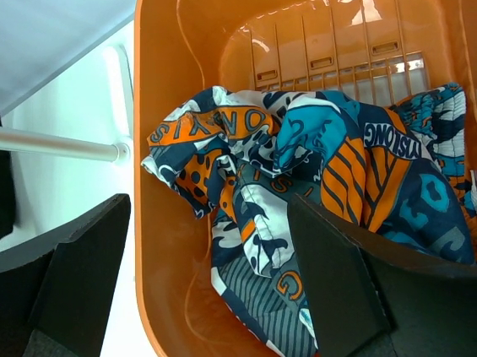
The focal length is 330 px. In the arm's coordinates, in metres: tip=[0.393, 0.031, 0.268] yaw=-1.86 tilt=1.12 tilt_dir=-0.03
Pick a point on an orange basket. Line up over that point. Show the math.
Orange basket: pixel (181, 37)
Where the gripper would land: (317, 211)
Error right in the picture ≈ -0.110 m
Error up in the picture ≈ 0.187 m
Picture right, in the arm's axes = (cos(yaw), sin(yaw)) = (cos(-1.86), sin(-1.86)) = (-0.285, -0.958)
Picture up, in the arm's axes = (-sin(yaw), cos(yaw)) = (0.958, -0.285)
Move = error right · picture right + error up · picture up = -0.110 · (-0.285, -0.958) + 0.187 · (0.958, -0.285) = (0.210, 0.052) m
Goal = tip + move = (0.393, 0.031) + (0.210, 0.052) = (0.603, 0.083) m
Length of the move = √(0.210² + 0.052²) = 0.216 m
Lined up before the move (within 0.02 m)? 0.216 ≥ 0.02, so no
